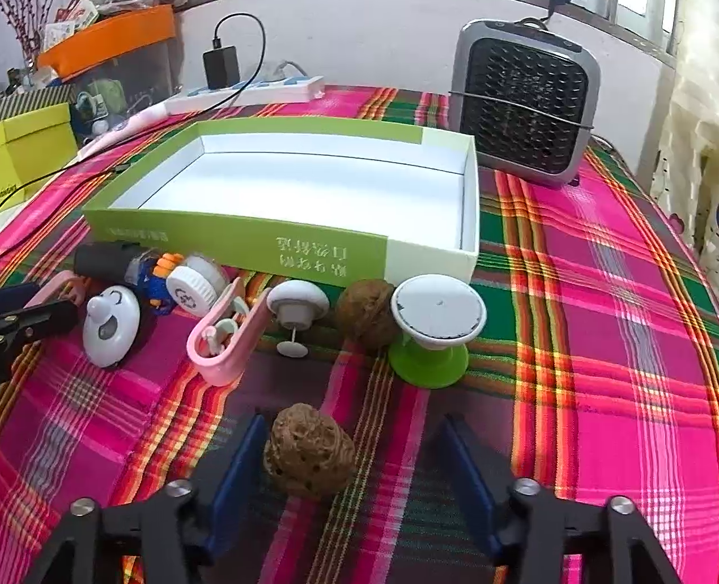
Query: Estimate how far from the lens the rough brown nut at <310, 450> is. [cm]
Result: ~8.8 centimeters
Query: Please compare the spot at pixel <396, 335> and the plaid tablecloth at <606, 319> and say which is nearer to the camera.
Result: the spot at pixel <396, 335>
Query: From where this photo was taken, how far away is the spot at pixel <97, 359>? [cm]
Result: ~12.6 centimeters
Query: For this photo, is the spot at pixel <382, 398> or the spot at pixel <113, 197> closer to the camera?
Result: the spot at pixel <382, 398>
